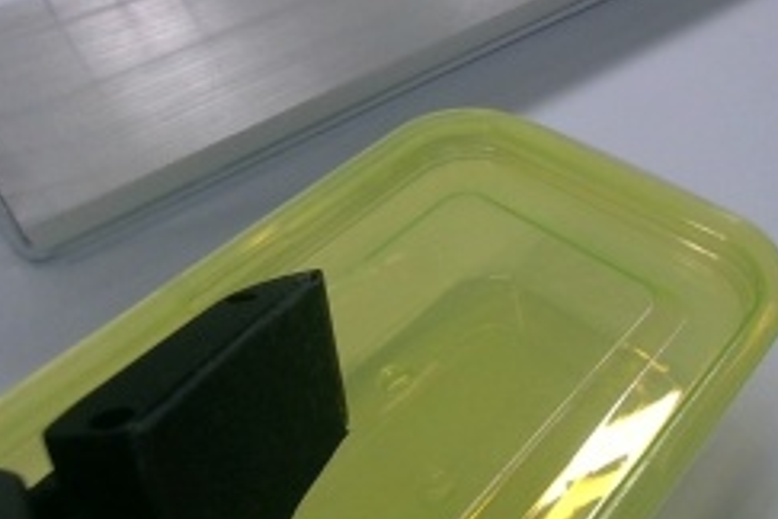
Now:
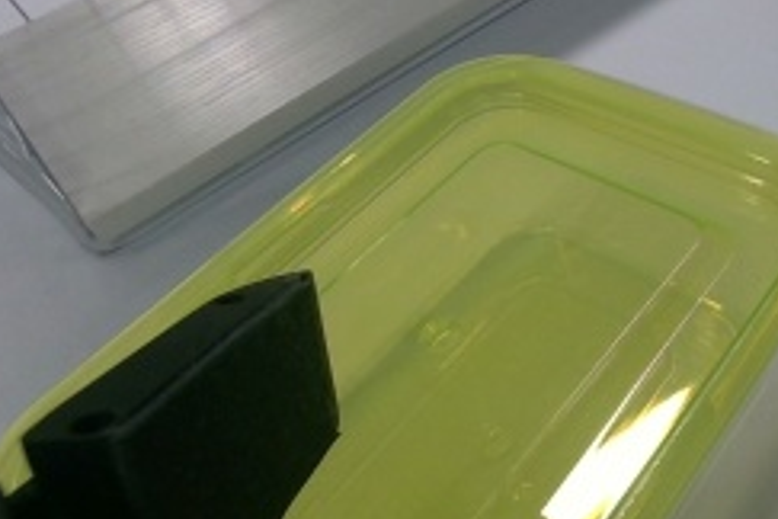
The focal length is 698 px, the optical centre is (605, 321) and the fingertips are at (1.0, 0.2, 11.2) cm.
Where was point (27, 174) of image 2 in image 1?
out of view
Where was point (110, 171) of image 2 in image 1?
[54, 177]
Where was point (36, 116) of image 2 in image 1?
out of view
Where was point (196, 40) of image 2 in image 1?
[159, 52]
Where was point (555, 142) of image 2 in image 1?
[518, 195]
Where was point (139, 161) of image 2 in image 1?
[86, 170]
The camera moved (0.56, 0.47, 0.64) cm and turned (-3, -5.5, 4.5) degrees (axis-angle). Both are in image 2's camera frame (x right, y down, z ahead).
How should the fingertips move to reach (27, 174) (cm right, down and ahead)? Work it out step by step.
Same point in image 1: out of view, so can't triangulate
Depth by eye: about 21.5 cm
Right of the camera: about -18.0 cm
Down from the camera: about -4.6 cm
Offset = (right, down, depth) - fingertips = (-18.0, -4.6, 21.5) - (1.0, 0.2, 11.2) = (-19.0, -4.8, 10.3) cm
Between the fingers? no
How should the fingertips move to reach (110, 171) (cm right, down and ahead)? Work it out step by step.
Same point in image 1: (54, 177)
Lens distortion: small
With the camera's turn undone = (54, 177) rotated by (3, 5.5, -4.5) degrees = (140, 188)
Disparity in x = 140 - 110 = 30 px
Pixels from centre = 140 - 605 = -465 px
Depth = (focal length * move right - pixels from centre * move ahead) / disparity = (698 * 0.56 - (-465) * 0.64) / 30 = (390.88 - (-297.6)) / 30 = 688.48 / 30 = 22.9 cm
Right of the camera: about -16.4 cm
Down from the camera: about -5.0 cm
Offset = (right, down, depth) - fingertips = (-16.4, -5.0, 22.9) - (1.0, 0.2, 11.2) = (-17.4, -5.2, 11.7) cm
Between the fingers? no
